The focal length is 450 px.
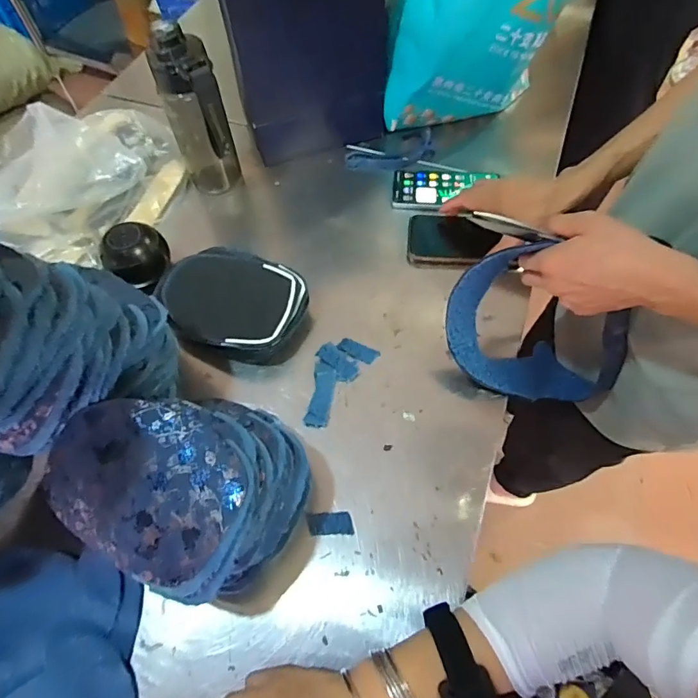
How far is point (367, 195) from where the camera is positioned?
68.0cm

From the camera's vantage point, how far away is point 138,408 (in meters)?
0.38

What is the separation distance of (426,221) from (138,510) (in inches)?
19.67

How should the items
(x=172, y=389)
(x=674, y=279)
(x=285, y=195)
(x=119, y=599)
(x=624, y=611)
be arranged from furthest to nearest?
(x=285, y=195) → (x=172, y=389) → (x=119, y=599) → (x=674, y=279) → (x=624, y=611)

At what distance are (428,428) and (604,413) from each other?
0.752ft

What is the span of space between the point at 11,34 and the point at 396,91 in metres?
1.60

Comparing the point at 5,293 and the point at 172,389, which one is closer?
the point at 5,293

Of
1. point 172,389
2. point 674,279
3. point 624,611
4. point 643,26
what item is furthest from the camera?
point 643,26

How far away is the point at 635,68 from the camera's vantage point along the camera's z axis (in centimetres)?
118.8

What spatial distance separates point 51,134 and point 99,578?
59.0 centimetres

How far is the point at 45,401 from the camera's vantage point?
1.136 feet

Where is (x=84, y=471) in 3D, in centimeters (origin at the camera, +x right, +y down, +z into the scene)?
(-21.3, 9.9, 36.6)

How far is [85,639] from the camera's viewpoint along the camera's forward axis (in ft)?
1.30

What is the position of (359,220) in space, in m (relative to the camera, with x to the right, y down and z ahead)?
(0.015, -0.186, 0.658)

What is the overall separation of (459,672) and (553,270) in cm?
31.9

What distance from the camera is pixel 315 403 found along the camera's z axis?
50.7 centimetres

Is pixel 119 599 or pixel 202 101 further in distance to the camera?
pixel 202 101

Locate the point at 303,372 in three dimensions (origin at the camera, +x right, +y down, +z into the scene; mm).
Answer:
(-55, 28, 541)

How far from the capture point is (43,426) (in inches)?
13.98

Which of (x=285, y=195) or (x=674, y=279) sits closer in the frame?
(x=674, y=279)

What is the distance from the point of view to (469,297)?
0.46m

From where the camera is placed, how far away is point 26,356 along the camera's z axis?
12.32 inches

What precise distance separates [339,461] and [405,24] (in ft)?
1.92
